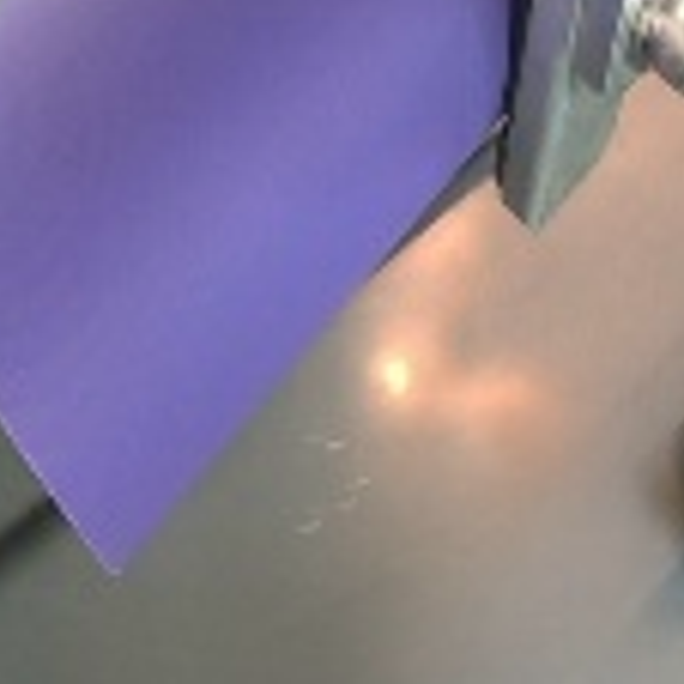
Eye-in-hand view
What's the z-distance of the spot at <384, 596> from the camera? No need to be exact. Roughly 31 centimeters.
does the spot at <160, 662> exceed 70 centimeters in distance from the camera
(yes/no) No.
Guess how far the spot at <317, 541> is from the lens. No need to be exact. Roughly 31 centimeters.
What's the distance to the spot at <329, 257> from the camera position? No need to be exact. Roughly 12 centimeters.
